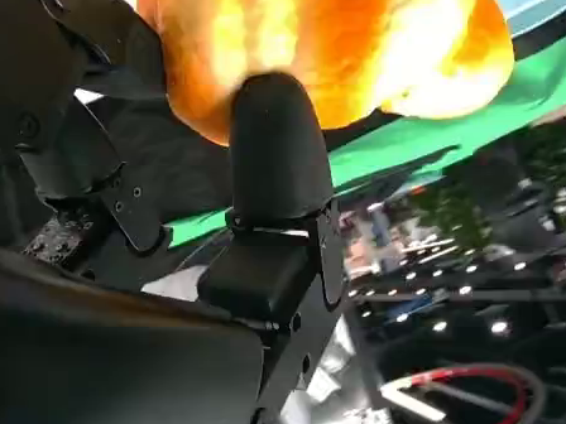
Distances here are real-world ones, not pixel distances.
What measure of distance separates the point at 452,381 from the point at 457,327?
81.2 cm

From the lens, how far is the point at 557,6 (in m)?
0.390

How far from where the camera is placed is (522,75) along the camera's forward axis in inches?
38.79

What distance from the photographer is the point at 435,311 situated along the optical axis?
552.9cm

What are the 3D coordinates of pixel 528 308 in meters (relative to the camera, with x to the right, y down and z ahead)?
(2.593, 1.023, 5.266)

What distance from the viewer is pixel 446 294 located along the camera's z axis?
551.4cm

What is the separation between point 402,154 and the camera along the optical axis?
0.957 meters

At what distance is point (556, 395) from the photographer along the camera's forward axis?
396.8 centimetres

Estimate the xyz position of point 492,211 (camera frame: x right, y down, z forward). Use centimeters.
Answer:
(98.0, -0.3, 234.1)

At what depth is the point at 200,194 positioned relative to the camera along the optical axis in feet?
2.543

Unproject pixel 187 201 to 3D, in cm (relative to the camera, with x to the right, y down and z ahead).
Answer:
(-14.9, -1.7, 77.1)

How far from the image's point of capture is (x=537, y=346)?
15.645 feet

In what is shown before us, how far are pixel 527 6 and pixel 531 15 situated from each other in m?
0.054

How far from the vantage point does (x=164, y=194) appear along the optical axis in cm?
75.7

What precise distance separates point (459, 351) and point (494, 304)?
640 mm

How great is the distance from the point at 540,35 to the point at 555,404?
149.48 inches
